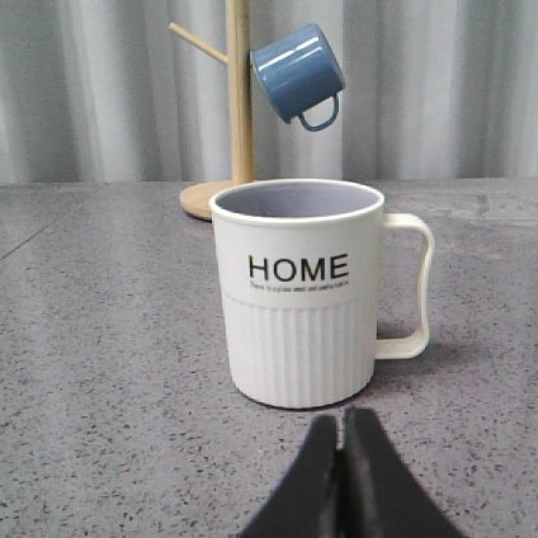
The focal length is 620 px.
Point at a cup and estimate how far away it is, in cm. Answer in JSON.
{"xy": [297, 240], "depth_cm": 26.5}
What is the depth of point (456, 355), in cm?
35.4
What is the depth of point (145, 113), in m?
0.742
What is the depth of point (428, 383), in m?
0.327
